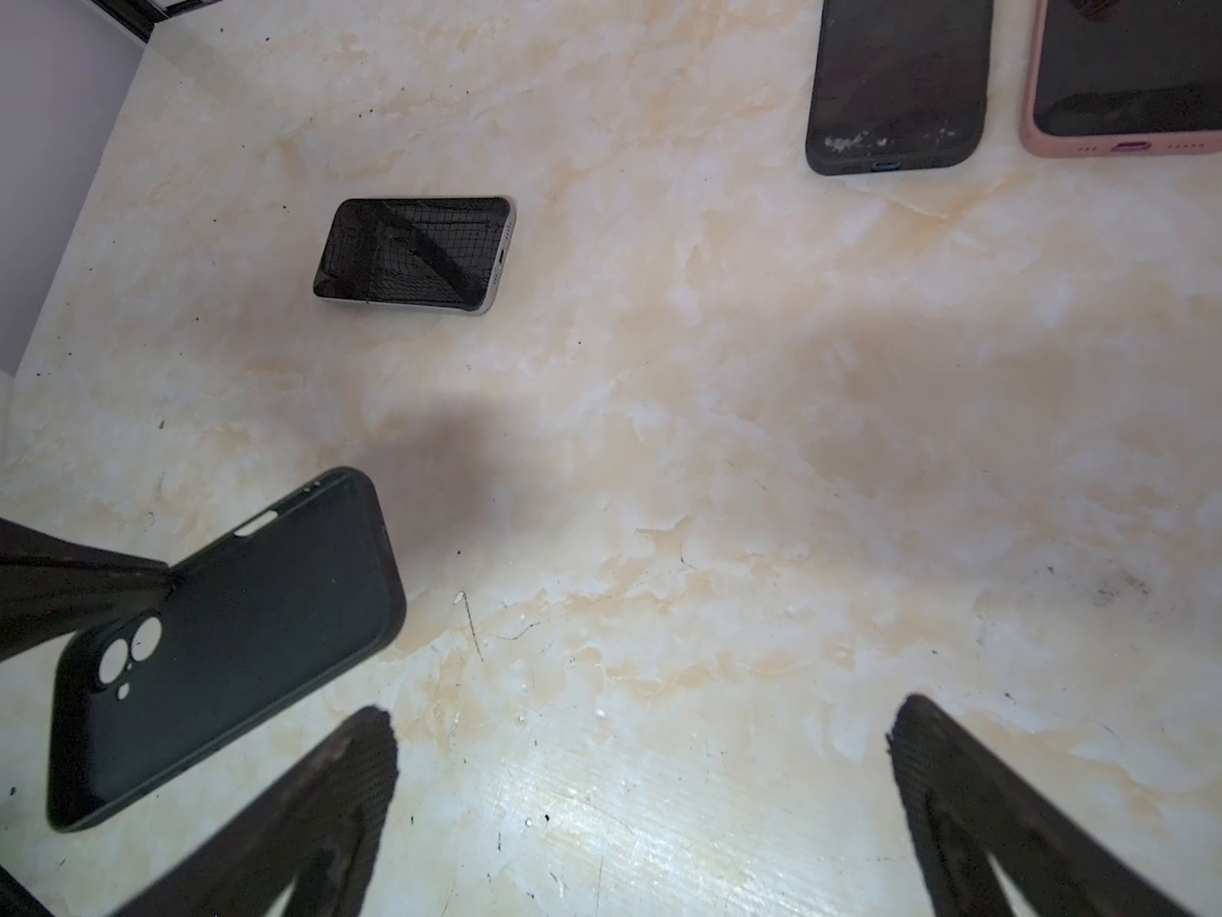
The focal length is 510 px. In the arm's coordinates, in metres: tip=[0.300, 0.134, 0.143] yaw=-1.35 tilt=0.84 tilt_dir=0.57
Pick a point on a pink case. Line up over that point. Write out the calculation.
Pink case: at (1148, 71)
Going straight down, the gripper lands at: (749, 662)
Error right in the image ≈ 0.173 m
Error up in the image ≈ 0.205 m
Image right, in the arm's axes = (cos(yaw), sin(yaw)) = (cos(-1.35), sin(-1.35)) = (0.219, -0.976)
Image up, in the arm's axes = (-sin(yaw), cos(yaw)) = (0.976, 0.219)
Move = error right × image right + error up × image up = 0.173 × (0.219, -0.976) + 0.205 × (0.976, 0.219) = (0.238, -0.124) m
Target = tip + move = (0.300, 0.134) + (0.238, -0.124) = (0.538, 0.010) m
Length of the move = √(0.238² + (-0.124)²) = 0.268 m
Lined up before moving (within 0.02 m)? 0.268 ≥ 0.02, so no
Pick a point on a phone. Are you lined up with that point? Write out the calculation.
Phone: at (412, 253)
Going straight down, the gripper lands at: (749, 662)
Error right in the image ≈ -0.193 m
Error up in the image ≈ 0.222 m
Image right, in the arm's axes = (cos(yaw), sin(yaw)) = (cos(-1.35), sin(-1.35)) = (0.219, -0.976)
Image up, in the arm's axes = (-sin(yaw), cos(yaw)) = (0.976, 0.219)
Move = error right × image right + error up × image up = -0.193 × (0.219, -0.976) + 0.222 × (0.976, 0.219) = (0.174, 0.237) m
Target = tip + move = (0.300, 0.134) + (0.174, 0.237) = (0.474, 0.371) m
Length of the move = √(0.174² + 0.237²) = 0.294 m
Lined up (within 0.02 m)? 0.294 ≥ 0.02, so no
